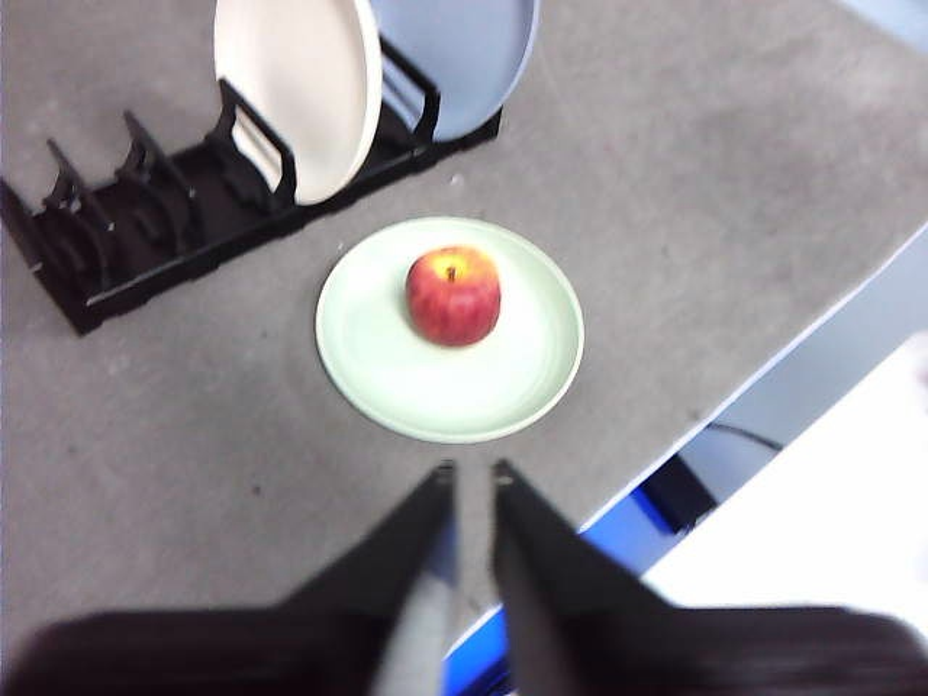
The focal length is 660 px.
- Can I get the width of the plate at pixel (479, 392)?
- 20.1 centimeters
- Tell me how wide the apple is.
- 6.8 centimeters
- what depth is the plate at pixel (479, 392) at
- 48.6 centimeters
